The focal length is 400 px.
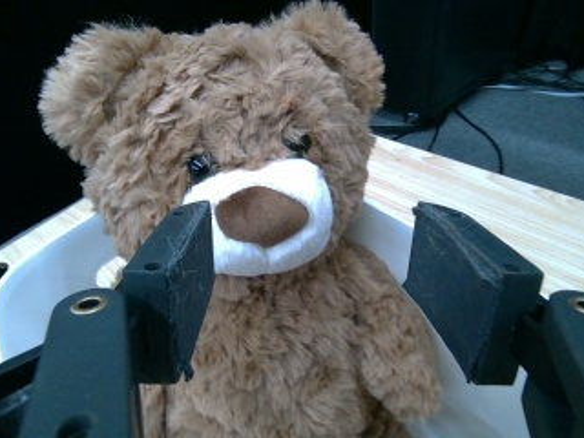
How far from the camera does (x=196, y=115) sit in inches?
5.78

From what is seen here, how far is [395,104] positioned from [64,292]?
1551mm

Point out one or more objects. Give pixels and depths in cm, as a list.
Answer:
- teddy bear (260,247): 14.5 cm

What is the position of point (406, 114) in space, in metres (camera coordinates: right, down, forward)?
(0.456, -0.420, 1.600)

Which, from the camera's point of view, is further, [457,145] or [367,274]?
[457,145]

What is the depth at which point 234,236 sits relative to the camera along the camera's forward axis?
0.142 metres

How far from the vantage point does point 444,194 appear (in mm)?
420

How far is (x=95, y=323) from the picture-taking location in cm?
6.1

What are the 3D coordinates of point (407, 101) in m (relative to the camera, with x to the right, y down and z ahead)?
(0.450, -0.459, 1.555)

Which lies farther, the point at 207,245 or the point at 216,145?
the point at 216,145

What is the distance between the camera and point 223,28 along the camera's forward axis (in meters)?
0.163

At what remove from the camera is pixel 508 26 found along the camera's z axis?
160.6 cm

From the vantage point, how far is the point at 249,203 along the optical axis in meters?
0.140

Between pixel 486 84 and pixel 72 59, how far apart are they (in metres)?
1.941

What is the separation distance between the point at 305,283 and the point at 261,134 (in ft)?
0.253

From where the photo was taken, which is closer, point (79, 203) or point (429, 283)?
point (429, 283)

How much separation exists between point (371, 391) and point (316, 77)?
0.492ft

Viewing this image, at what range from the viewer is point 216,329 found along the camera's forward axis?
18.1 centimetres
